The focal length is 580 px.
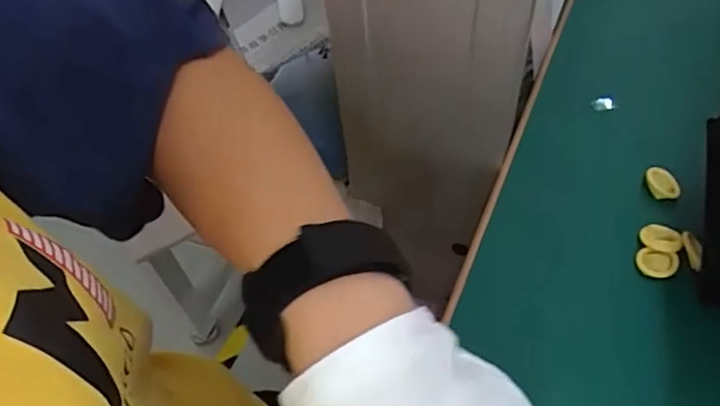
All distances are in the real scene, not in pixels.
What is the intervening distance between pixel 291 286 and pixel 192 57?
13.2 centimetres

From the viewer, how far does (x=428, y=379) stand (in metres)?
0.188

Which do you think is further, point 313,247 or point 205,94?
point 205,94

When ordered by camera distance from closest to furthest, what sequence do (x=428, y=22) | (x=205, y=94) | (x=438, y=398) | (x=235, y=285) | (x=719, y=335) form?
(x=438, y=398) → (x=205, y=94) → (x=719, y=335) → (x=428, y=22) → (x=235, y=285)

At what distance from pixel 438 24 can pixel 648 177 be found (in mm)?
145

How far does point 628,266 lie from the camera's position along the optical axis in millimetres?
300

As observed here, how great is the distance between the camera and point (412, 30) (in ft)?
1.097

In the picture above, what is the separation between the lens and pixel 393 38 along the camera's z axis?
13.44 inches

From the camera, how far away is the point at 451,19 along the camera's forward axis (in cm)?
31.7

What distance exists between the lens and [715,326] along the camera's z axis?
0.284 metres

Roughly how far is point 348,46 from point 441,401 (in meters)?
0.234

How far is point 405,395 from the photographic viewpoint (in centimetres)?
18.2

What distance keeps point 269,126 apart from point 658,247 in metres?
0.205

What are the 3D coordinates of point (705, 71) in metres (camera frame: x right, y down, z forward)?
(0.257, -0.098, 0.431)

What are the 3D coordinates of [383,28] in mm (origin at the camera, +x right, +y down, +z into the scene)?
(14, -103, 341)

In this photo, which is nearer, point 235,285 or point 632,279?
point 632,279

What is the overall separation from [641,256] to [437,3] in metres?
0.170

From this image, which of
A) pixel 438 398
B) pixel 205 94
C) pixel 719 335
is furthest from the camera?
pixel 719 335

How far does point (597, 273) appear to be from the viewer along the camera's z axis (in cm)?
30.5

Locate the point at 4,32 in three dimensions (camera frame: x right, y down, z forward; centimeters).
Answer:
(-12.4, -6.0, 20.2)

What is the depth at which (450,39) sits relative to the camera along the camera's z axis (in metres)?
0.327

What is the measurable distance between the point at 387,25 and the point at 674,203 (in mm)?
189

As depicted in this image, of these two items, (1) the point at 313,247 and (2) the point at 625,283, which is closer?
(1) the point at 313,247
